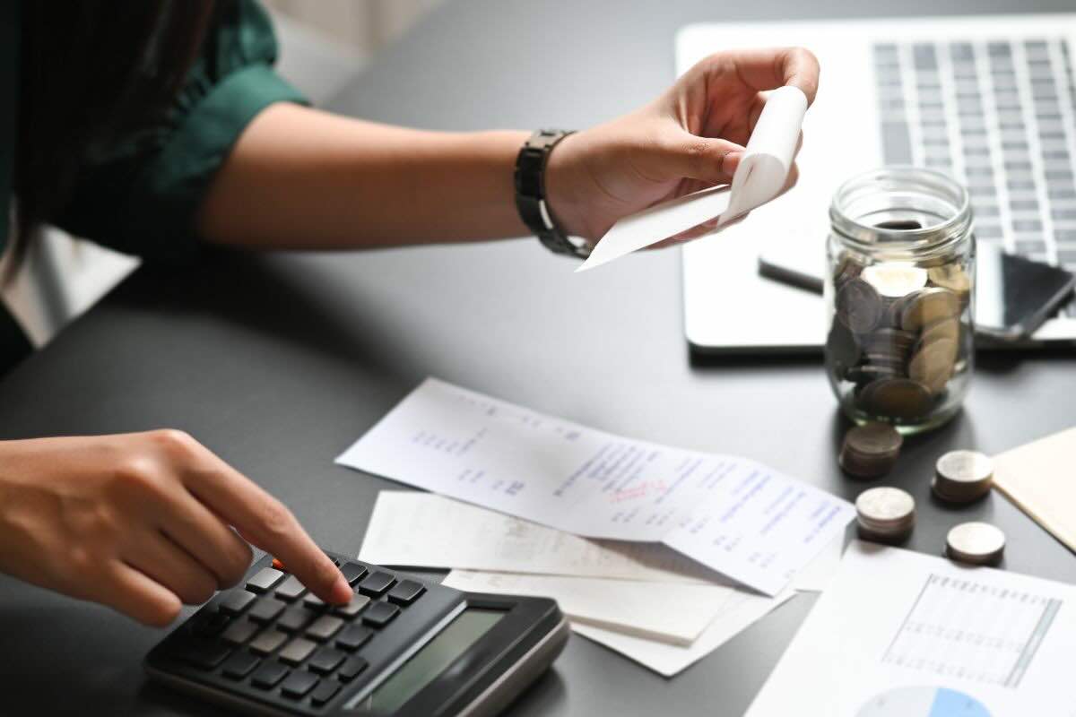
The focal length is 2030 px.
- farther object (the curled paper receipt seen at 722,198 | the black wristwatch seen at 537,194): The black wristwatch.
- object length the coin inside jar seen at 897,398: 0.028 m.
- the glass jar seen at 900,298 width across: 0.058 m.
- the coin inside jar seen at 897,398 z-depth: 0.802 m.
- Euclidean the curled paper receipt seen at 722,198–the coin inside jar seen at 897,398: 0.124 m.
